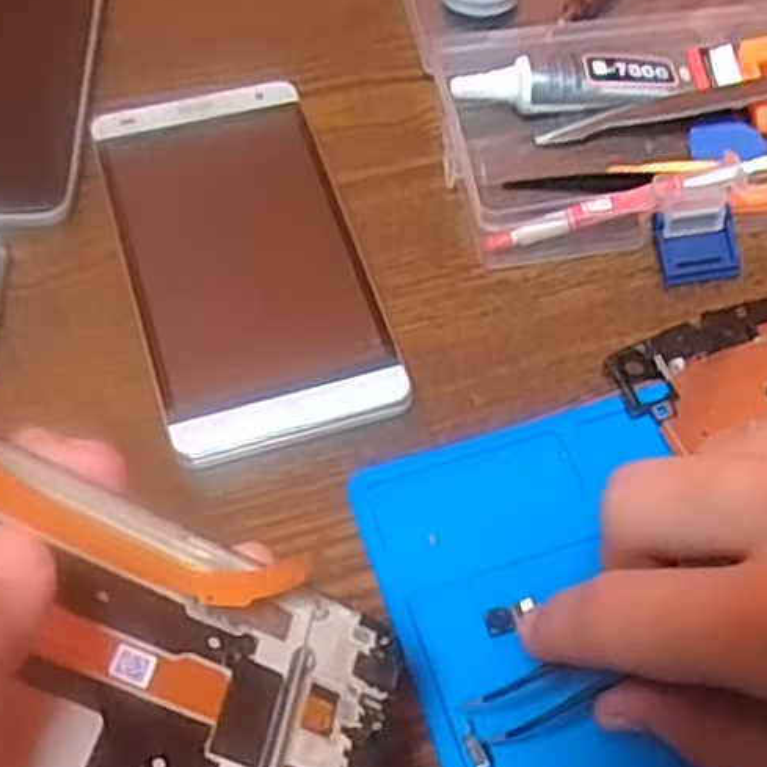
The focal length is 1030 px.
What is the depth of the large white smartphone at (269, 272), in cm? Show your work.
Opposite edges: (201, 93), (296, 440)
True size parallel to the image plane: about 11.5 cm
Size in the image = sqrt((296 - 201)^2 + (440 - 93)^2) = 360 px
Depth = focal length * true size / size in the image = 1030 * 11.5 / 360 = 32.9 cm
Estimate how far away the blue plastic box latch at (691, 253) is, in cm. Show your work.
Opposite edges: (654, 250), (737, 237)
True size parallel to the image plane: about 2.8 cm
Size in the image = sqrt((737 - 654)^2 + (250 - 237)^2) = 84 px
Depth = focal length * true size / size in the image = 1030 * 2.8 / 84 = 34.3 cm
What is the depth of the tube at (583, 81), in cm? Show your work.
Opposite edges: (452, 96), (717, 84)
True size parallel to the image plane: about 9.5 cm
Size in the image = sqrt((717 - 452)^2 + (96 - 84)^2) = 265 px
Depth = focal length * true size / size in the image = 1030 * 9.5 / 265 = 36.9 cm
